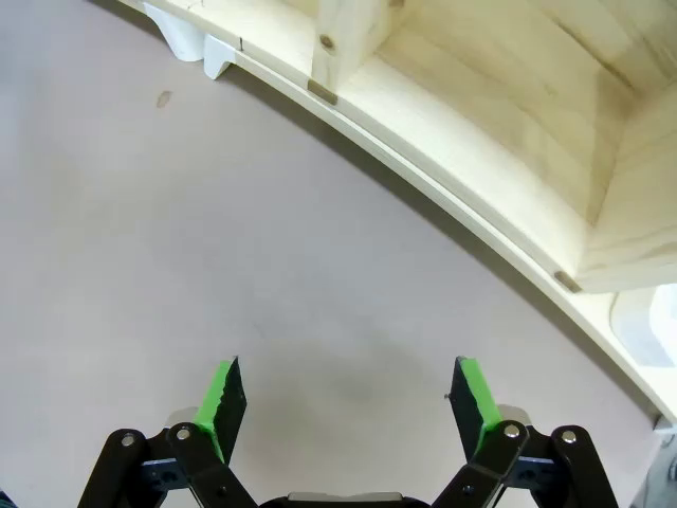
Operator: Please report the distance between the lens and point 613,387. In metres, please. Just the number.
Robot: 0.273
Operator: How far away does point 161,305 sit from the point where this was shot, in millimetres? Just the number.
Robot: 238
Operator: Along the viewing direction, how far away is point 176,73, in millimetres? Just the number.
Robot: 264
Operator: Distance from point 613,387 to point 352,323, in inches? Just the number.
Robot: 9.9
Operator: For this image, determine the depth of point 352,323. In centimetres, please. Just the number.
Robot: 25.3
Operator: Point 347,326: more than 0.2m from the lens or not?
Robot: Yes
